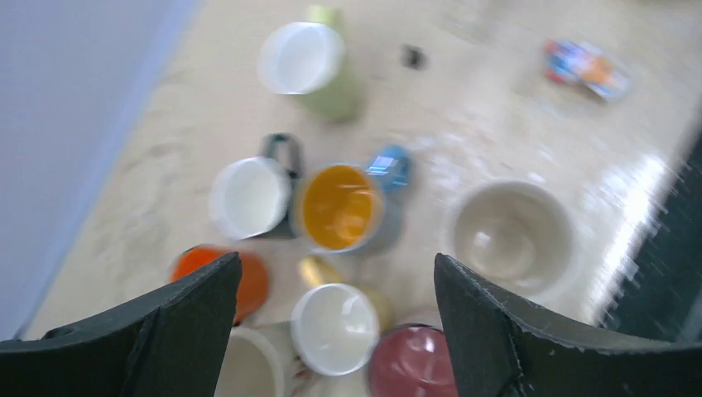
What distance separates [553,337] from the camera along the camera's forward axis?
0.209 feet

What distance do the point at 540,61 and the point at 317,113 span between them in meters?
0.263

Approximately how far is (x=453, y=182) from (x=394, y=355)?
8.06 inches

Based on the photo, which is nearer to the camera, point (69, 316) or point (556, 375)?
point (556, 375)

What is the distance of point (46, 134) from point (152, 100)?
0.507 ft

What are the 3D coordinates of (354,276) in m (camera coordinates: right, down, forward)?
(-0.002, 0.090, 0.429)

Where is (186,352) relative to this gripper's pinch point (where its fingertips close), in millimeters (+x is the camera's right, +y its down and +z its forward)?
(-39, 17, -51)

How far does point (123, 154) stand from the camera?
58.7 centimetres

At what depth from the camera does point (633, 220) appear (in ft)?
1.141

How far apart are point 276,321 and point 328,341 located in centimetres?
12.3

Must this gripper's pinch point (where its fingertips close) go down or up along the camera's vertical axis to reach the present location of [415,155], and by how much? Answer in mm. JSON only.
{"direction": "up", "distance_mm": 79}

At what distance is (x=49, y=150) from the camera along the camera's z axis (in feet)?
1.769

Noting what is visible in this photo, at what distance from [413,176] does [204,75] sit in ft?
1.232

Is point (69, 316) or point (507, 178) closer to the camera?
point (507, 178)

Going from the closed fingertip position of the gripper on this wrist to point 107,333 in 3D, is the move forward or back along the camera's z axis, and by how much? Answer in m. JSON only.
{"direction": "back", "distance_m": 0.080}

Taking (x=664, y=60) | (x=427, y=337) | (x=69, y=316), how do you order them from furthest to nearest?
1. (x=69, y=316)
2. (x=664, y=60)
3. (x=427, y=337)

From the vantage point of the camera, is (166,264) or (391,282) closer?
(391,282)

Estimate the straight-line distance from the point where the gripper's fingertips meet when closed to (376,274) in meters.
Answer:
0.281

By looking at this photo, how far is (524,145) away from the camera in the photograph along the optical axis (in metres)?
0.391

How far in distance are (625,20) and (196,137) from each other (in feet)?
1.860

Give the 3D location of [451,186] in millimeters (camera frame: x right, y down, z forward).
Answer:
(109, -17, 409)

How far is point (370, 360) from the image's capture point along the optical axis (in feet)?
0.968

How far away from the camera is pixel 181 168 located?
54.1cm

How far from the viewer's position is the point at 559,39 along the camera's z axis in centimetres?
39.6

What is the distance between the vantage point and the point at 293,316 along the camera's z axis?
44.6 cm

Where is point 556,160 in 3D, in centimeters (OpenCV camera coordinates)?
(21.4, -4.4, 37.8)

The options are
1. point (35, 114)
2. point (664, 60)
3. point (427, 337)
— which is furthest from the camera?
point (35, 114)
